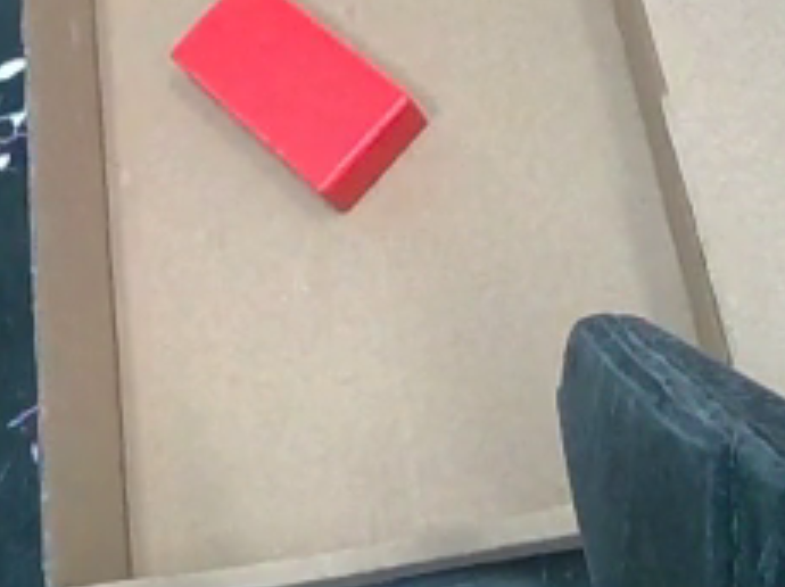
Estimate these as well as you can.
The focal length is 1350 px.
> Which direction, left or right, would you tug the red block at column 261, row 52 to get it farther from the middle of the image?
Left
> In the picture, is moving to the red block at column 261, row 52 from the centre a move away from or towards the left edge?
Towards
